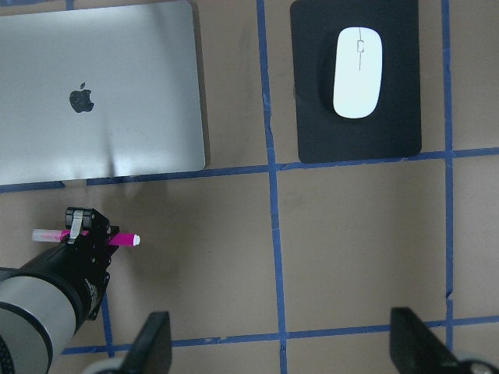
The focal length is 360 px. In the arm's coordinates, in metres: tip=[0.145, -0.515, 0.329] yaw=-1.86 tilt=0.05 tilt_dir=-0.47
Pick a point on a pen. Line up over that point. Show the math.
Pen: pixel (124, 239)
Where the gripper would land: (260, 218)
Error right in the image ≈ -0.164 m
Error up in the image ≈ -0.013 m
Image right, in the arm's axes = (cos(yaw), sin(yaw)) = (cos(-1.86), sin(-1.86)) = (-0.285, -0.958)
Image up, in the arm's axes = (-sin(yaw), cos(yaw)) = (0.958, -0.285)
Move = error right × image right + error up × image up = -0.164 × (-0.285, -0.958) + (-0.013) × (0.958, -0.285) = (0.034, 0.161) m
Goal = tip + move = (0.145, -0.515) + (0.034, 0.161) = (0.179, -0.354) m
Length of the move = √(0.034² + 0.161²) = 0.165 m
Lined up before the move (within 0.02 m)? 0.165 ≥ 0.02, so no
